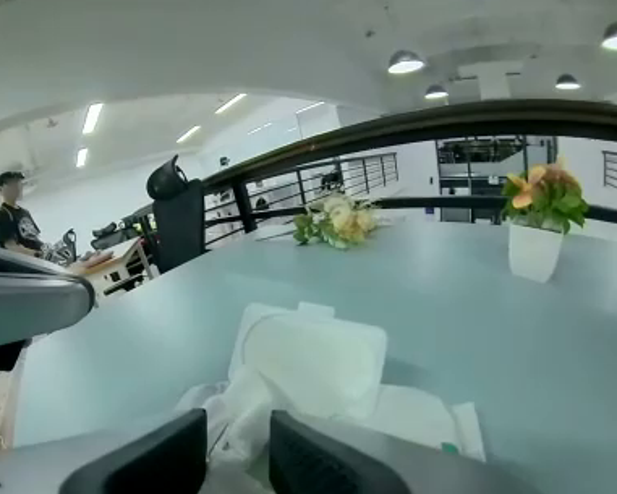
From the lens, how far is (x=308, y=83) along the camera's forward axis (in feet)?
12.885

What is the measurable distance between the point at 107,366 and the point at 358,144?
2.564 feet

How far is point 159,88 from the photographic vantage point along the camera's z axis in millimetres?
2245

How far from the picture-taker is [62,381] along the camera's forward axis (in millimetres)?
182

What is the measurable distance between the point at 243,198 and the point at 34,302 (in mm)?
1074

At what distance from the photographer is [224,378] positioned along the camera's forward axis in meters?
0.192

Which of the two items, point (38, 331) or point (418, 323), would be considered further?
point (418, 323)

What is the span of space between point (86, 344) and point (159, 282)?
244 millimetres

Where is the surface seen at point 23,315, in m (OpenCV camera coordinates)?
(-0.128, 0.025, 0.061)

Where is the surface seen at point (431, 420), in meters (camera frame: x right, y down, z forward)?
(0.071, 0.087, 0.109)

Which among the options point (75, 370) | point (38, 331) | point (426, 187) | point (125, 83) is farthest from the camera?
point (426, 187)

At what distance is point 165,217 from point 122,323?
1.004 meters

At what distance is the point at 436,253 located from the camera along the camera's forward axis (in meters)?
0.400

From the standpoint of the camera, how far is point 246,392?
10.9 cm

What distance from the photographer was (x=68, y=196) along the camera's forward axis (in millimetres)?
3689

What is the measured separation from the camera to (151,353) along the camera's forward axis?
23.7 cm

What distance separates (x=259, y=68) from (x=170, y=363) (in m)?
3.930

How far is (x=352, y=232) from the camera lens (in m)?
0.497

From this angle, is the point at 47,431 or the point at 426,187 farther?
the point at 426,187

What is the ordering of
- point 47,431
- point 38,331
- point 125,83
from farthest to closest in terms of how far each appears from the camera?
point 125,83 → point 47,431 → point 38,331

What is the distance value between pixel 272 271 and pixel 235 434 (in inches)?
13.76

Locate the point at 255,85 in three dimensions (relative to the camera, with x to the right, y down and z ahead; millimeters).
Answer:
(-632, -2312, 3214)

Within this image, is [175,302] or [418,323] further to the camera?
[175,302]
